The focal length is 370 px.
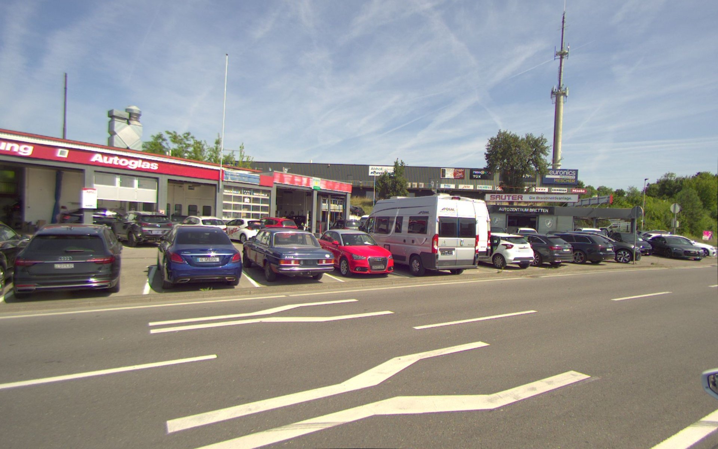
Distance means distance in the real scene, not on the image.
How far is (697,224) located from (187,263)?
278 ft

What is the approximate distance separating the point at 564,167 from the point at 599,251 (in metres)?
68.5

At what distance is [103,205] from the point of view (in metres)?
22.1

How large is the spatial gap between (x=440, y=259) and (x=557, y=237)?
8072mm

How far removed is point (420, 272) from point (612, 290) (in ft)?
17.9

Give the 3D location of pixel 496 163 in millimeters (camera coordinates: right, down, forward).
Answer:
(23371, -10576, 63744)

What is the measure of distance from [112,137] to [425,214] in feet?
101

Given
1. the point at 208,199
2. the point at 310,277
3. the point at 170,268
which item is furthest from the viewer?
the point at 208,199

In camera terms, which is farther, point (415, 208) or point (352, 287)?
point (415, 208)

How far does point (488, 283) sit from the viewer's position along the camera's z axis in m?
10.5

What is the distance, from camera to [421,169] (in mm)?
79751

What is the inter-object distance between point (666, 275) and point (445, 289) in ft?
32.4

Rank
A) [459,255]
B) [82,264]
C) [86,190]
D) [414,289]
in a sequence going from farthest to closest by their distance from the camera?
[86,190]
[459,255]
[414,289]
[82,264]

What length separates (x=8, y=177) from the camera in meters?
30.2

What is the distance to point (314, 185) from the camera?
3261 cm

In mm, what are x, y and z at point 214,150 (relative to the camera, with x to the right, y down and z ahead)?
(-18059, -9072, 45222)

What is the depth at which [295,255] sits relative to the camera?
9.78 metres

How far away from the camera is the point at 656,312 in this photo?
7047 mm

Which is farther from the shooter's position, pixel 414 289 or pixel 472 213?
pixel 472 213

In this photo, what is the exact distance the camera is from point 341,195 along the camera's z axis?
4351cm

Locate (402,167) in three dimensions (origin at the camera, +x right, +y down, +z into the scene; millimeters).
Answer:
(7881, -10995, 70413)

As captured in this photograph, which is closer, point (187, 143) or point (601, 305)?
point (601, 305)

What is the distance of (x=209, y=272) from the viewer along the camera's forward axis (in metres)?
8.55
